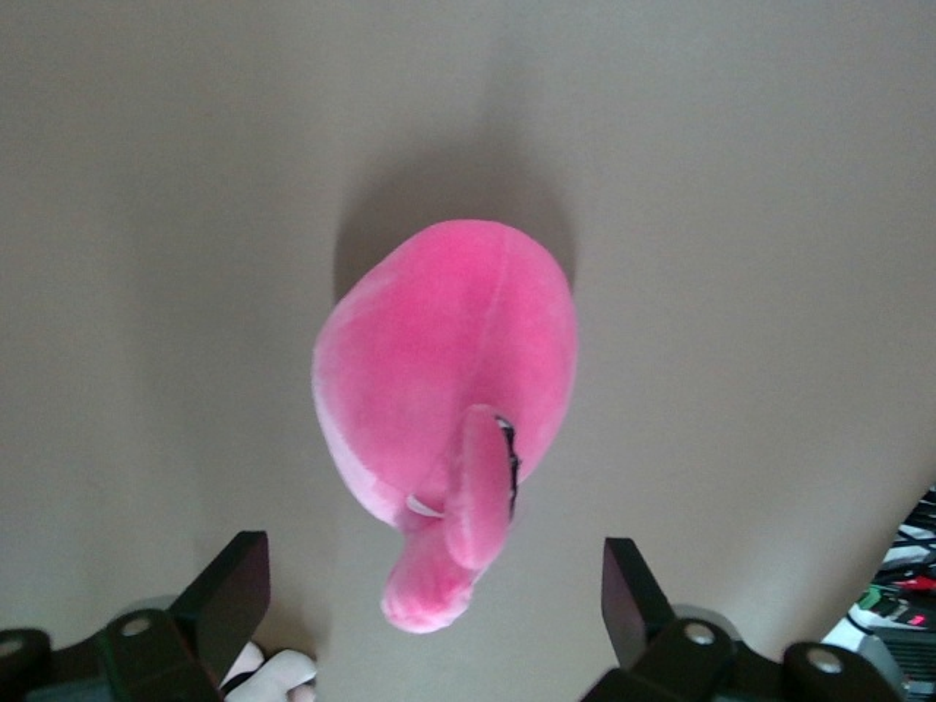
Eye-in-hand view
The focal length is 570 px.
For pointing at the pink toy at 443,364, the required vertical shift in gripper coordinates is up.
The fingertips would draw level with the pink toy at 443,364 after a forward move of 3 in.
